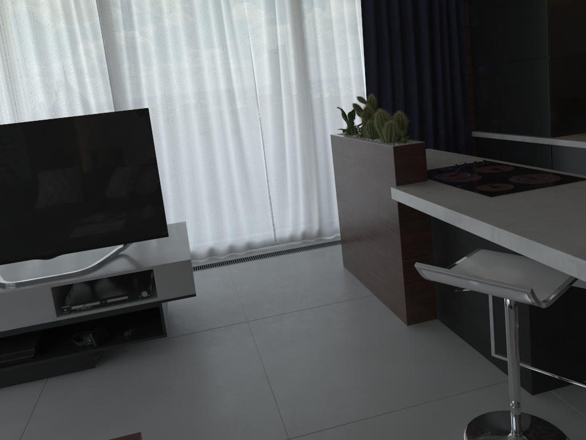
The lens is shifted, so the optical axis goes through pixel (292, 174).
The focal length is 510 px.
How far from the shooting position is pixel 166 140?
4.00 meters

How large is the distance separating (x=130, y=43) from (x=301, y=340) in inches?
98.0

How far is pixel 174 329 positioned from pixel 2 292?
0.95m

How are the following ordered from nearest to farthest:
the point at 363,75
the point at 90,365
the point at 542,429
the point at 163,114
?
the point at 542,429, the point at 90,365, the point at 163,114, the point at 363,75

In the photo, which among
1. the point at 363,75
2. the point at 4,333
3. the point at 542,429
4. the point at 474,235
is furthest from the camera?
the point at 363,75

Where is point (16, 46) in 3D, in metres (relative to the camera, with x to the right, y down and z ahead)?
(-2.02, -0.94, 3.69)

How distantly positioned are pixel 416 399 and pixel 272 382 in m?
0.64

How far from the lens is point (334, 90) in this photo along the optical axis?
165 inches

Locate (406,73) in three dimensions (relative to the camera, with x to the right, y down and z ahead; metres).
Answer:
(0.98, -0.87, 4.35)

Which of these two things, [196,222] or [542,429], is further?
[196,222]

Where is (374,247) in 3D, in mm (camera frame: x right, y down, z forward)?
(484, 429, 2997)

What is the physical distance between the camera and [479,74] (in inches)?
169

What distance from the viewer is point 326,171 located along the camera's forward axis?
14.1 ft

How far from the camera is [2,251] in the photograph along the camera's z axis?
8.45ft

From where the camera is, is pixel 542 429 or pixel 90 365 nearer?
pixel 542 429

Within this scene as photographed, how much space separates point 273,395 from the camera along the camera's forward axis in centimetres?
221

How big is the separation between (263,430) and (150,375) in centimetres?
77

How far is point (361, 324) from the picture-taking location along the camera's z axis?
2763mm

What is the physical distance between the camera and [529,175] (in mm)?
2449

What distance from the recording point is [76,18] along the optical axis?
148 inches

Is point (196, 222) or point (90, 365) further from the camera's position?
point (196, 222)

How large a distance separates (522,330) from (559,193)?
22.4 inches

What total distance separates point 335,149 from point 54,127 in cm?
175
